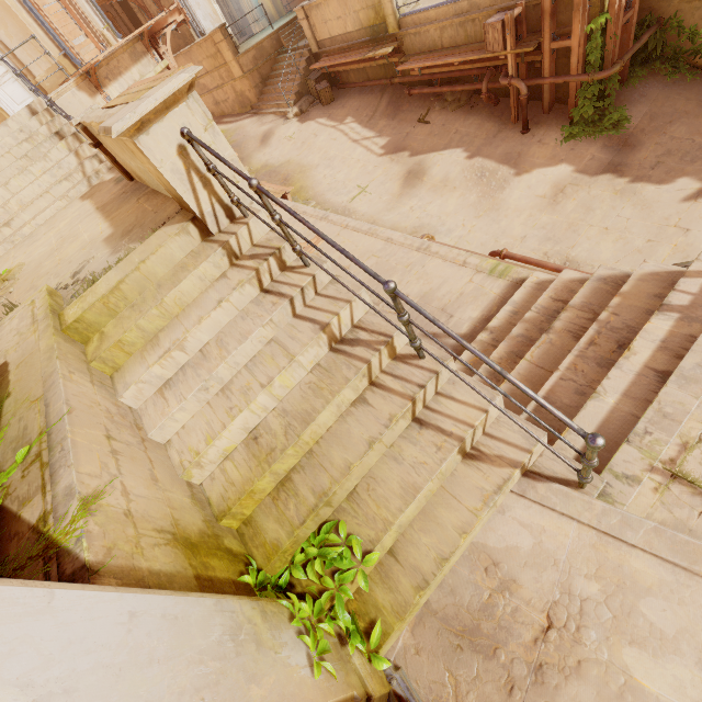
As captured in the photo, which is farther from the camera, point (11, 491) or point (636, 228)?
point (636, 228)

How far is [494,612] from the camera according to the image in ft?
8.46

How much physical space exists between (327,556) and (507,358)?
11.5 feet

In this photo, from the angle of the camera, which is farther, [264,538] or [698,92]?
[698,92]

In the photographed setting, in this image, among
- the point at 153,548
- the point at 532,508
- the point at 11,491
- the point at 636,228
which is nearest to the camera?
the point at 153,548

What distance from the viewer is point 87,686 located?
1.09 metres

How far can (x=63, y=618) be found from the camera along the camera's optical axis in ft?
3.87

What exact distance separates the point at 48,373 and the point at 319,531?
2.67m

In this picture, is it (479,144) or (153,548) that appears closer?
(153,548)

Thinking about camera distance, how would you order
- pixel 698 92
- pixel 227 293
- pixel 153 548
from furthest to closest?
pixel 698 92 → pixel 227 293 → pixel 153 548

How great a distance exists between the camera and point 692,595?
2238 mm

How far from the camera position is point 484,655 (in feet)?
8.11

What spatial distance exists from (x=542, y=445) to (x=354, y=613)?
2.04m

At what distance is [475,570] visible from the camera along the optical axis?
2.76m

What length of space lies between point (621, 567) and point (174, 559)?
2981mm

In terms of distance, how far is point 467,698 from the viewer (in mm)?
2385

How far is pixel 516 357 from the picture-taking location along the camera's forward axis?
4836 millimetres

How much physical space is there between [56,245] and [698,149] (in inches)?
543

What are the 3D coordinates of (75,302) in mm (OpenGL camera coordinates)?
(-3112, 551, -3959)

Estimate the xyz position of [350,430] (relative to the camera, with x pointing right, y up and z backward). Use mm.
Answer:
(-5, -714, -3152)

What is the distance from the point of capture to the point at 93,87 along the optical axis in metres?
10.3

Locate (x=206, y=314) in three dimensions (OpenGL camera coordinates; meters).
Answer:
(-1.47, 0.37, -3.58)

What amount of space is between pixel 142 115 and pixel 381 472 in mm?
3756
